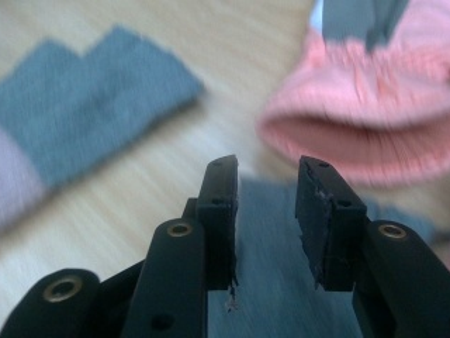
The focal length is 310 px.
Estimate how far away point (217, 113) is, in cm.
18.9
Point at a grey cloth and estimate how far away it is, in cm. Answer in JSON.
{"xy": [360, 19], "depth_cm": 17.5}
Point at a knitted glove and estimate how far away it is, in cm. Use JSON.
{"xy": [27, 137], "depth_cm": 16.3}
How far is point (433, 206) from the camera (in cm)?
16.4
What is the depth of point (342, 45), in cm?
16.6
